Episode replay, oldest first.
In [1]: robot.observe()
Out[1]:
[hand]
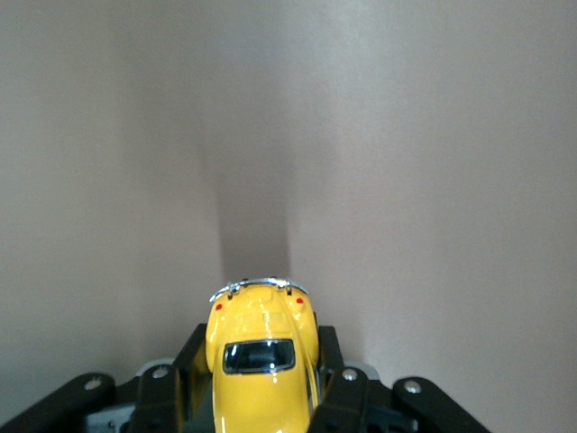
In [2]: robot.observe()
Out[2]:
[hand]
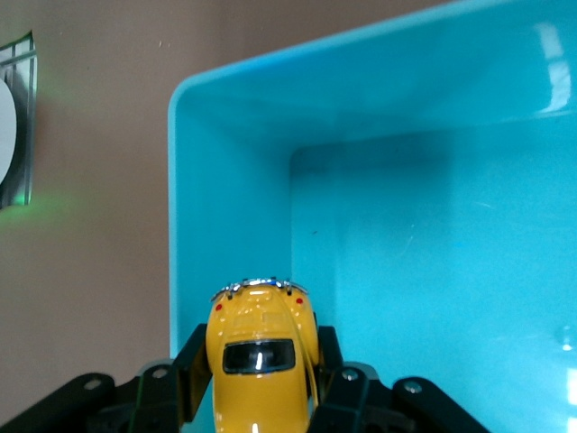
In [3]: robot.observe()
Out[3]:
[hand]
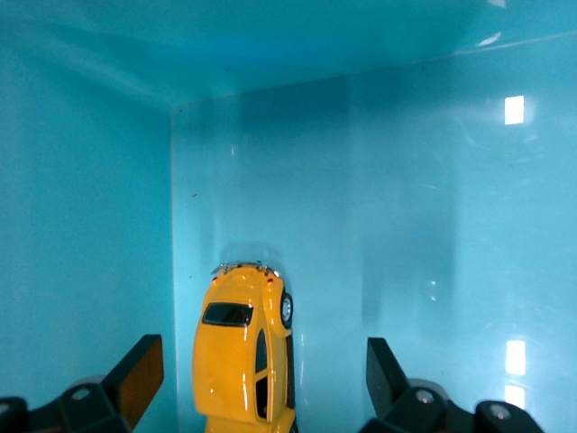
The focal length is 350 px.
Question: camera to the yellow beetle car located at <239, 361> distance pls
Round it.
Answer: approximately 16 cm

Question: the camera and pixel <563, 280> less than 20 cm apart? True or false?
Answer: true

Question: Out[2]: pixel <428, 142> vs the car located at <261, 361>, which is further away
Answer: pixel <428, 142>

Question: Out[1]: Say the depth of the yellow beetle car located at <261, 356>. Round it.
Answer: approximately 13 cm

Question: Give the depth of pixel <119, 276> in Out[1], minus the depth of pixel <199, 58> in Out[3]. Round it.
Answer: 7 cm

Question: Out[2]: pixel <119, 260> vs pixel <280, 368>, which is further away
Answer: pixel <119, 260>

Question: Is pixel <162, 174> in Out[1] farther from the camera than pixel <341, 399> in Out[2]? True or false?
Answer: true

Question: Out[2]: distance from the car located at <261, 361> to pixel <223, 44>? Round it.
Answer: approximately 24 cm

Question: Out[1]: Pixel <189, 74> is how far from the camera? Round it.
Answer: approximately 22 cm

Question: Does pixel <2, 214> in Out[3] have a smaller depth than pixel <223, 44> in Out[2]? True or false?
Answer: true

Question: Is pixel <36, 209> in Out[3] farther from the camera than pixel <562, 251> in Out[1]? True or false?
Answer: false

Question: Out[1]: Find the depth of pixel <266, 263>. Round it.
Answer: approximately 23 cm

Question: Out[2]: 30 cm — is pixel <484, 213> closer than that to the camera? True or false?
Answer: true

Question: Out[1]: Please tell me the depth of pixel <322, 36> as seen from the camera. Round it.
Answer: approximately 21 cm

